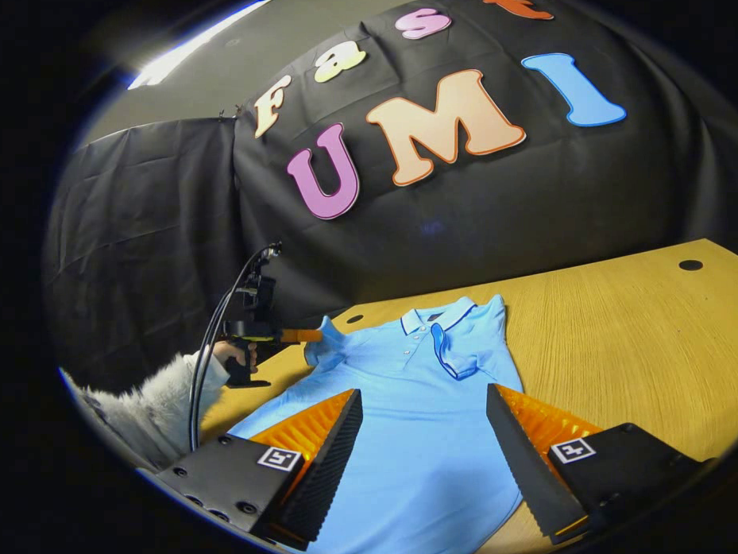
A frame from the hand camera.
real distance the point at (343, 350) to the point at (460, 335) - 257 millimetres
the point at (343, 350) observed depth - 525 millimetres
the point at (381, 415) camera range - 278 millimetres
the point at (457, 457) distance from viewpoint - 166 millimetres
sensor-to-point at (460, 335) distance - 389 millimetres
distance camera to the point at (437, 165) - 560 millimetres
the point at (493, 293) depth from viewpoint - 518 millimetres
